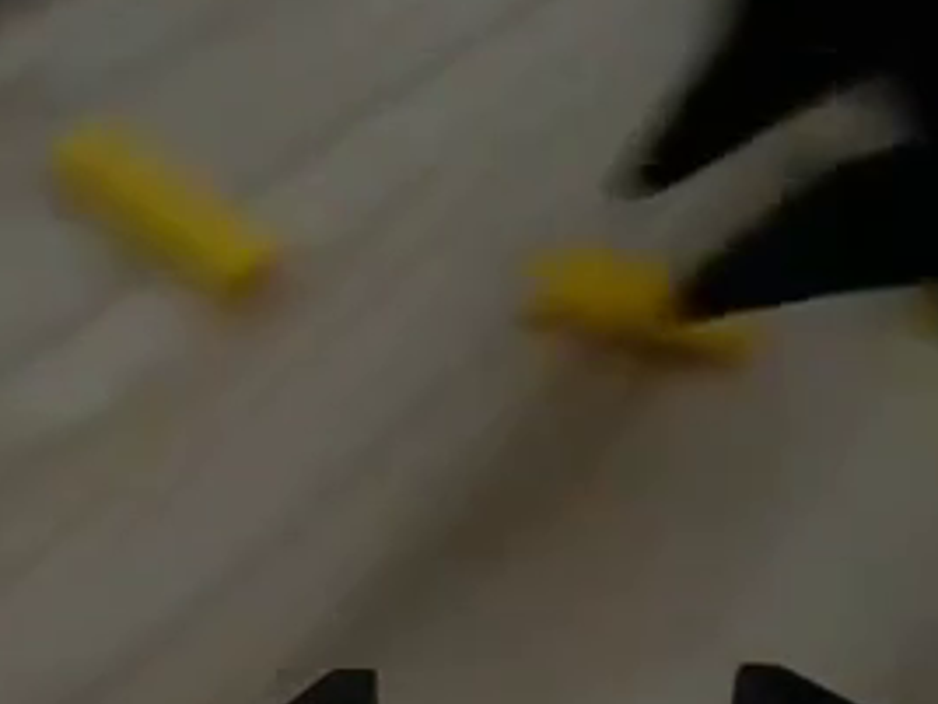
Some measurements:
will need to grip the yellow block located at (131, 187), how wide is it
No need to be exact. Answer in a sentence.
In reality, the yellow block located at (131, 187) is 1 inch wide.
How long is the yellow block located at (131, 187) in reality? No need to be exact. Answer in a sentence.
The longest side of the yellow block located at (131, 187) is approximately 3 inches.
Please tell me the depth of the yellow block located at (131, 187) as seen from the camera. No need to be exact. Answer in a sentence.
By my estimate, the yellow block located at (131, 187) is 14 inches from the camera.
